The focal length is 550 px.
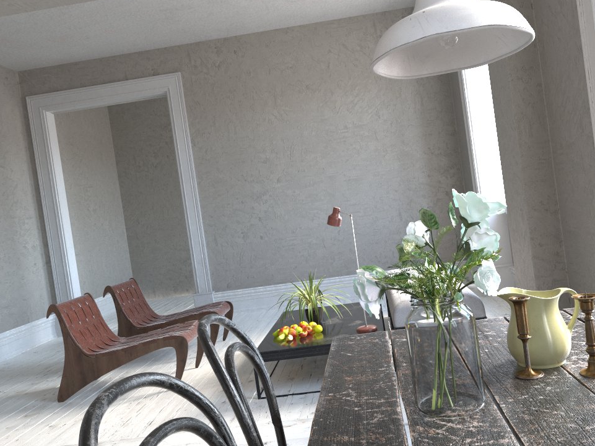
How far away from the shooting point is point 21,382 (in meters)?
4.85

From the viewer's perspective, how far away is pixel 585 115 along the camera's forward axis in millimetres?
2732

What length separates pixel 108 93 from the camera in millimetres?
6752

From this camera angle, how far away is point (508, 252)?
5438mm

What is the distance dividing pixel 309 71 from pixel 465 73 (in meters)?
1.89

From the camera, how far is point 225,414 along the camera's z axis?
328cm

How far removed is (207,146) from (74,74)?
1865 mm

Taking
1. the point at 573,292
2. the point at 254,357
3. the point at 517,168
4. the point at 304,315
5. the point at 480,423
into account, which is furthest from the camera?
the point at 304,315

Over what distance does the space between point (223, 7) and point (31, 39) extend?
2065mm

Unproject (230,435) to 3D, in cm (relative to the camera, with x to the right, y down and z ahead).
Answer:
(-13, 40, 103)

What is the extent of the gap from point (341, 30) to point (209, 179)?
7.72 feet

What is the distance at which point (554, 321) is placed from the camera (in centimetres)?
116

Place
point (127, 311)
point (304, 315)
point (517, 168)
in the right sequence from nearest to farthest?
1. point (517, 168)
2. point (304, 315)
3. point (127, 311)

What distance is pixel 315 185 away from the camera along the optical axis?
21.4 feet

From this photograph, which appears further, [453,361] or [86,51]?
[86,51]

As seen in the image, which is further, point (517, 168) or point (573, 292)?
point (517, 168)

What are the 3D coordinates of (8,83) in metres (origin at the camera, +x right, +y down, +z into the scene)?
(-3.43, -1.67, 6.72)

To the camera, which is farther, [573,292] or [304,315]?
[304,315]

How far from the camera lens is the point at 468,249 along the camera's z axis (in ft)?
3.48

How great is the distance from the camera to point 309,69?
6.47 metres

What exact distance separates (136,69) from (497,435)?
6638 mm

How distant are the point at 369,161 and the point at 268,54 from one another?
1.74 meters

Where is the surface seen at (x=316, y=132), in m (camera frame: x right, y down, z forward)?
(0.23, -1.08, 6.49)
